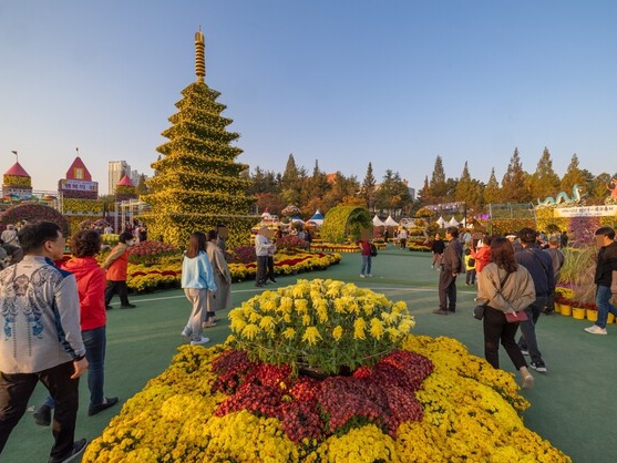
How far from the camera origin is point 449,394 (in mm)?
3259

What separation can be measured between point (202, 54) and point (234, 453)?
63.7ft

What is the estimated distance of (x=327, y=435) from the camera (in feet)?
8.85

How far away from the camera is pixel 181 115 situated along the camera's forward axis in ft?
56.5

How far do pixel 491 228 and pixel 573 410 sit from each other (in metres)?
28.5

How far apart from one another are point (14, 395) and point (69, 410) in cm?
43

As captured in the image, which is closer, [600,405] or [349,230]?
[600,405]

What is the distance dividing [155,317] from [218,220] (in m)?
10.4

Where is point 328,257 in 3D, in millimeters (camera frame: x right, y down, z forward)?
(997, 1266, 15582)

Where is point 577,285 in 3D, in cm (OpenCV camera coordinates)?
(707, 141, 813)

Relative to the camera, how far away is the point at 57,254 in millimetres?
2732

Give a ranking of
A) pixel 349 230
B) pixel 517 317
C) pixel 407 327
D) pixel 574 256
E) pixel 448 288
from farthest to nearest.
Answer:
1. pixel 349 230
2. pixel 574 256
3. pixel 448 288
4. pixel 517 317
5. pixel 407 327

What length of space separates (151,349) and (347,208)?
21048 mm

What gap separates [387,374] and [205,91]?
1806cm

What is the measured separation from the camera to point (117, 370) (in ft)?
15.6

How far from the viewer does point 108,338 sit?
19.5ft

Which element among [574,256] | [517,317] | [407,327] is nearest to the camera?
[407,327]

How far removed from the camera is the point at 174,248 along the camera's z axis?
45.5 feet

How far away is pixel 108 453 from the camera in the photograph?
245cm

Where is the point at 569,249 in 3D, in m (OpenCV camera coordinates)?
(8.79, 0.62, 10.42)

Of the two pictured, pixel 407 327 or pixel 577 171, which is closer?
pixel 407 327

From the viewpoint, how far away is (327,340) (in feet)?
10.3

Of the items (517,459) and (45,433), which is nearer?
(517,459)
